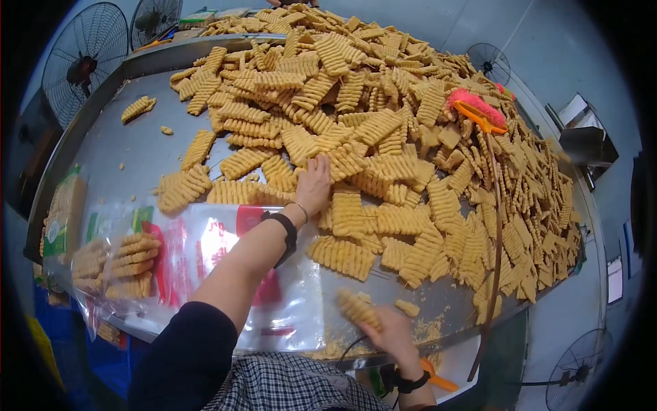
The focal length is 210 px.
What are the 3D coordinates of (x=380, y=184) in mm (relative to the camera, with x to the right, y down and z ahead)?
(143, -54, 550)

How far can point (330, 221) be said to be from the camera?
1.673 feet

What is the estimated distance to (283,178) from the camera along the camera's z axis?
53.4cm

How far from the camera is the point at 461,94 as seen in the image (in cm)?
59.7

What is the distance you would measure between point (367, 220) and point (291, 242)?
240mm

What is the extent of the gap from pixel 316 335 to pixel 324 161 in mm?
405

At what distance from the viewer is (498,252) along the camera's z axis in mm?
491

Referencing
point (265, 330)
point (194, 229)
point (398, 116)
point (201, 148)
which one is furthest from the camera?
point (398, 116)

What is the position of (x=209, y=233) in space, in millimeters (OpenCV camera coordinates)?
(-282, 69, 449)

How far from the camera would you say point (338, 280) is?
0.486 metres

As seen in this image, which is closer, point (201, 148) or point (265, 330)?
point (265, 330)

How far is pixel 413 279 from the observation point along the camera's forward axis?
0.479 m

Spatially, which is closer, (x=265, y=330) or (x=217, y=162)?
(x=265, y=330)

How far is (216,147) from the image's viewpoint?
581 millimetres

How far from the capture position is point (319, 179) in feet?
1.533

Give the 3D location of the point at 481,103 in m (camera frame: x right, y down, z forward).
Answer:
(0.590, -0.386, 0.577)

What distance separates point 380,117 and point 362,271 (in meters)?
0.479

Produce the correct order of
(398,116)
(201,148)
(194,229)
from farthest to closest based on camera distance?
(398,116) > (201,148) > (194,229)

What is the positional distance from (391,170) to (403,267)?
0.277 meters

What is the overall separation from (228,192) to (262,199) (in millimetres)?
116

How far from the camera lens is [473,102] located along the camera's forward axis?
576mm

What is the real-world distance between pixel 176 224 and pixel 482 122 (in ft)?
3.510

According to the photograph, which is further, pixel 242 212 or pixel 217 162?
pixel 217 162
